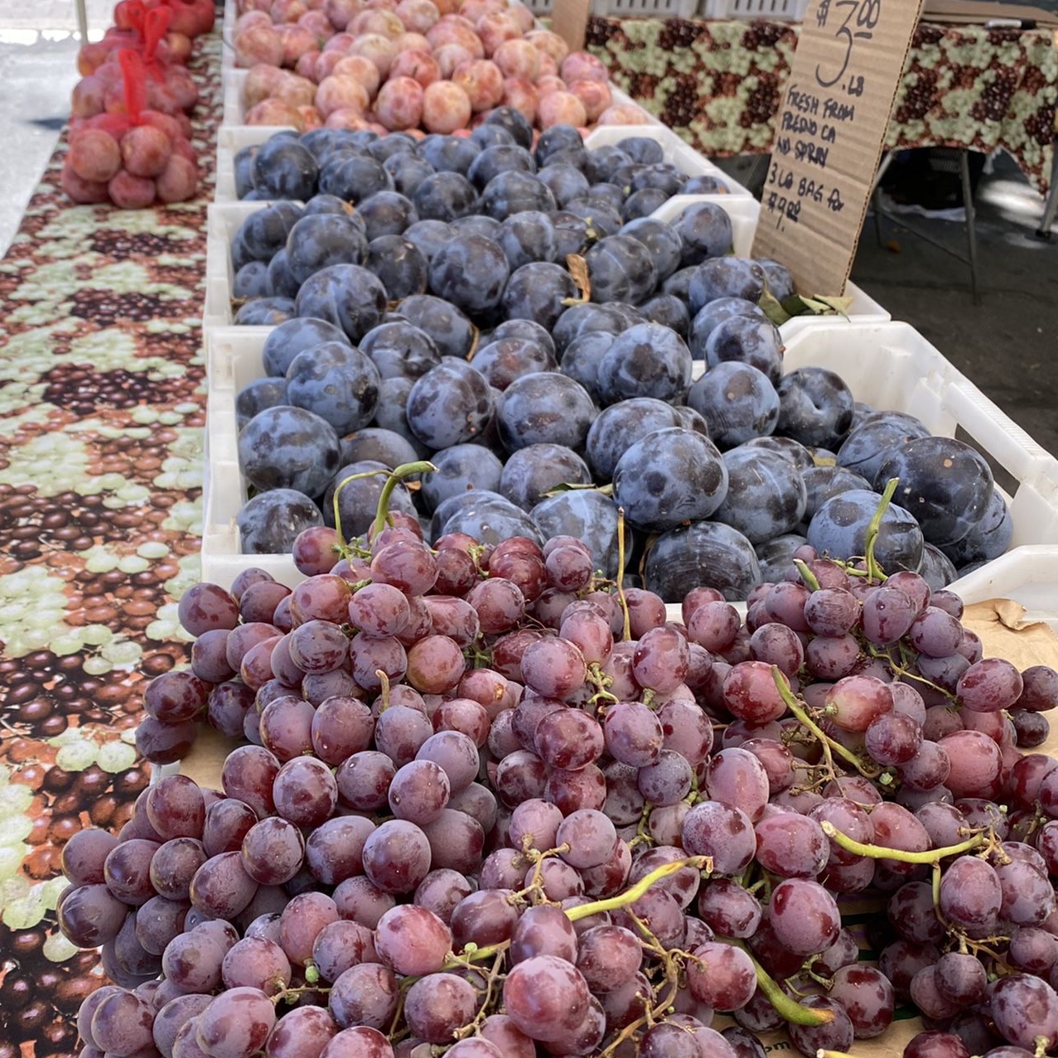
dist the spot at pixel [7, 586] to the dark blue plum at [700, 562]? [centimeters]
46.6 cm
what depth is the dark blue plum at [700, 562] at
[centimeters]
64.0 cm
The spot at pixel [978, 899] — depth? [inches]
19.7 in
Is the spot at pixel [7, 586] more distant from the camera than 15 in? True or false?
true
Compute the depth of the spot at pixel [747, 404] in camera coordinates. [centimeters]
70.2 cm
